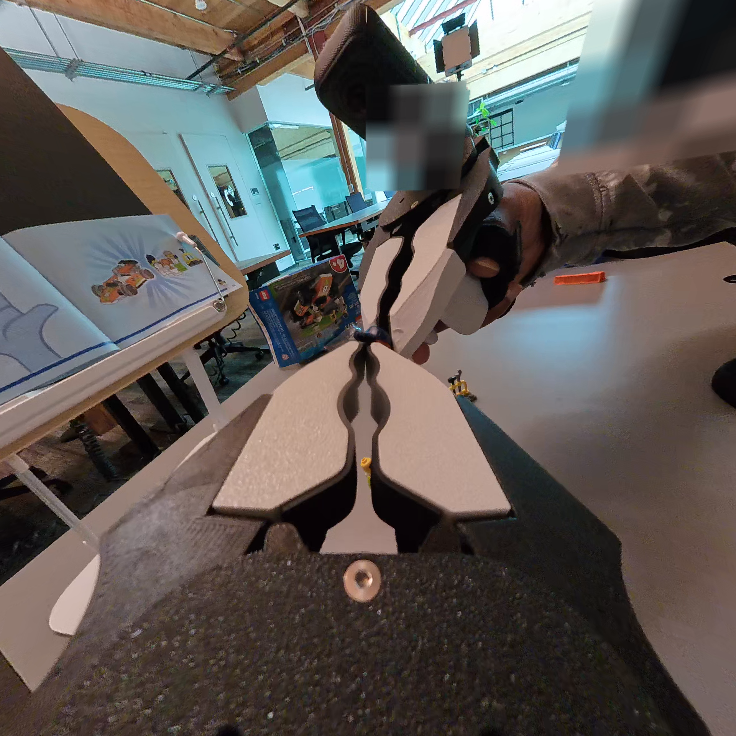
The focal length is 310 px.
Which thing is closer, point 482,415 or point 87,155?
point 482,415

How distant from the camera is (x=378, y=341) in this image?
5.44 inches

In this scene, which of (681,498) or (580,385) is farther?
(580,385)

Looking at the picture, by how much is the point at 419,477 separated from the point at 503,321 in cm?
47.9

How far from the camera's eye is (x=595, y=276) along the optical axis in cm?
51.6

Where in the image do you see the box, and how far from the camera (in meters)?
[306, 314], 0.535 meters

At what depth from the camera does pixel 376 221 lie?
3.504m

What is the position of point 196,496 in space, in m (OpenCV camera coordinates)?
(-0.036, 0.027, 0.065)

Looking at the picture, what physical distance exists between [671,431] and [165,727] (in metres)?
0.343

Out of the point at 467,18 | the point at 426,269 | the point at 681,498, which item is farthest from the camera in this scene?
the point at 467,18

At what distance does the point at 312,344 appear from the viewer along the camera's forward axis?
551mm

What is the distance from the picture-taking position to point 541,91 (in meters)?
4.883

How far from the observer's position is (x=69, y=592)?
0.263m

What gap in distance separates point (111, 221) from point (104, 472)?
1517 millimetres

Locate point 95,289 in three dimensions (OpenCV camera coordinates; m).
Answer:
(-0.208, -0.059, 0.235)

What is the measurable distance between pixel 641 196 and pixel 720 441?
0.627 ft

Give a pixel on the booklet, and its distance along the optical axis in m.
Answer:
(119, 286), 0.251 m

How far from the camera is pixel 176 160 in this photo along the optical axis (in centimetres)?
448.7

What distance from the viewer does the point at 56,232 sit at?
9.14 inches

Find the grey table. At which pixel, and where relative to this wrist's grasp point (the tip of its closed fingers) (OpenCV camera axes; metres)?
[597, 398], offset (0.224, 0.039, 0.156)
